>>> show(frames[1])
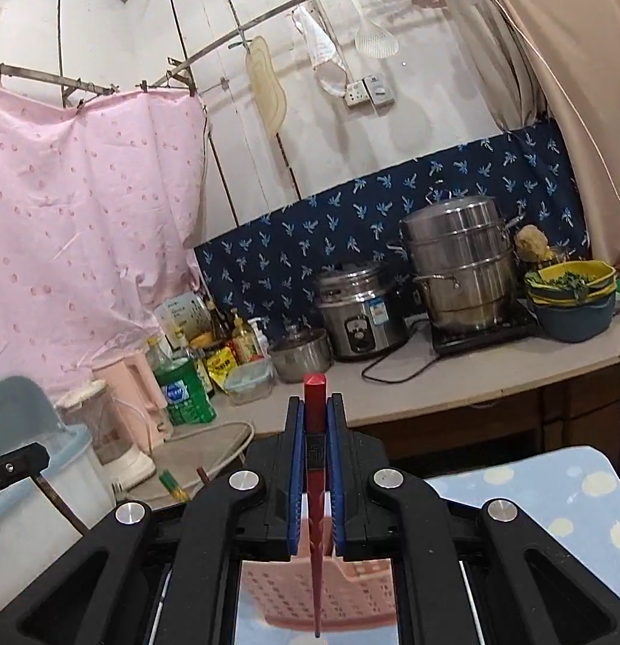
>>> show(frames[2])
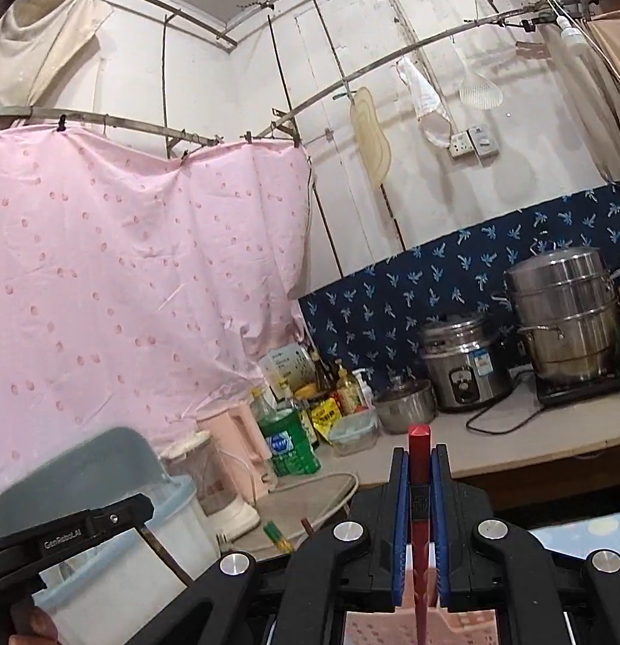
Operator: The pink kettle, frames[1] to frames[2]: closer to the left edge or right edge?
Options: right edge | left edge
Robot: right edge
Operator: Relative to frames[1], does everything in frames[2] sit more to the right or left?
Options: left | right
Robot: right
